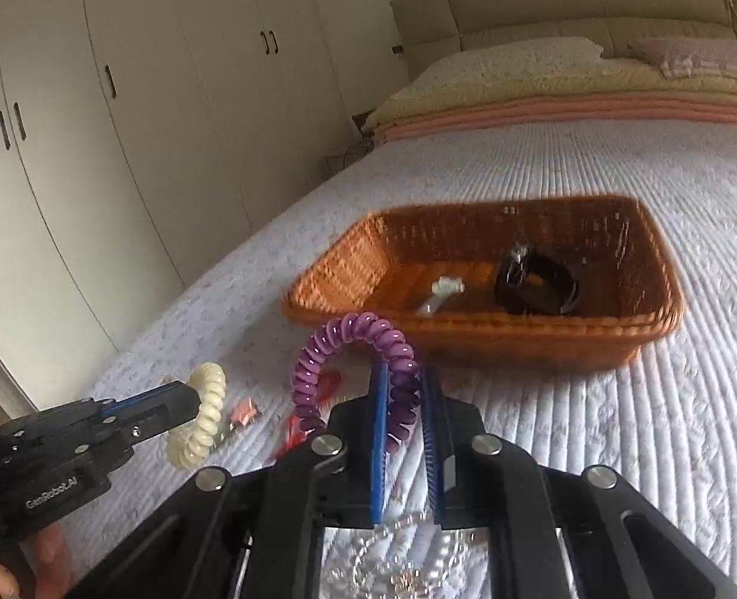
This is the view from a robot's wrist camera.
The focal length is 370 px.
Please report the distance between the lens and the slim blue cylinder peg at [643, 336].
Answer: I don't see the slim blue cylinder peg anywhere in the frame.
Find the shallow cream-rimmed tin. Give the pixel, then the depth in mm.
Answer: I can't find the shallow cream-rimmed tin in this picture.
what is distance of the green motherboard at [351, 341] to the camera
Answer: I can't tell, because I don't see any green motherboard.
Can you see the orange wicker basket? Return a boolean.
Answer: True
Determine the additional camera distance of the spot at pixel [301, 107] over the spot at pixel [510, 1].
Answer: Roughly 568 millimeters.
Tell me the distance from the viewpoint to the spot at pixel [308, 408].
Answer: Roughly 131 millimeters.
